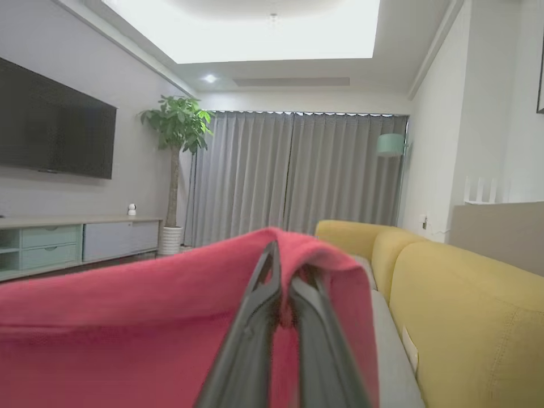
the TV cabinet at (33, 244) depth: 2.0 meters
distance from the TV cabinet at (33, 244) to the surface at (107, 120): 1.4 meters
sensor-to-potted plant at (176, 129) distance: 3.5 meters
